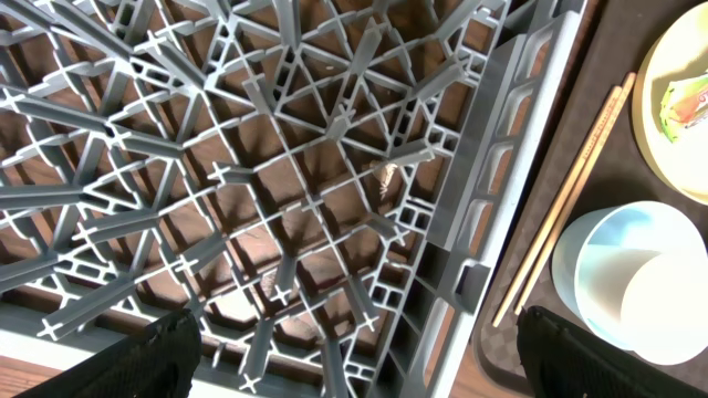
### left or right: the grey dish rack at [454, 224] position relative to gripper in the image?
right

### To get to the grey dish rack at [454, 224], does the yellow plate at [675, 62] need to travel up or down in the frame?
down

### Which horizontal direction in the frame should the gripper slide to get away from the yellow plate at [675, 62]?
left

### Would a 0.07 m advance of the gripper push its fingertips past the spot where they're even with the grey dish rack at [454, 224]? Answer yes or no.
no

